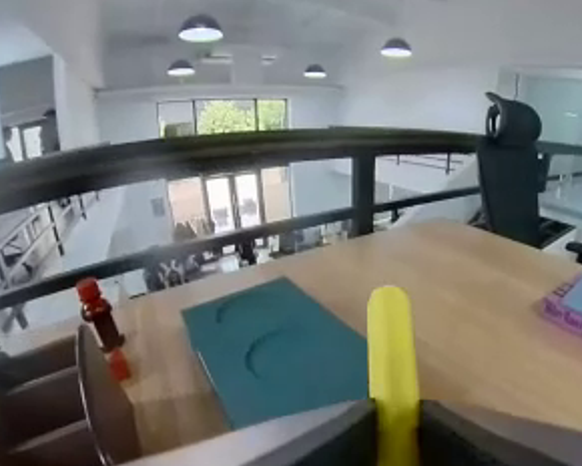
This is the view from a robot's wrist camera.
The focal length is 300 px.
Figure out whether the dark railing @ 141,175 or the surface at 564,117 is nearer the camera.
the dark railing @ 141,175
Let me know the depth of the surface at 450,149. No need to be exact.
around 38in
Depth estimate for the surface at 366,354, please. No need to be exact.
around 11in
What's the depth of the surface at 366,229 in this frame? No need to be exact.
around 36in
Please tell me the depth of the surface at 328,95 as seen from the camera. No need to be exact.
around 266in
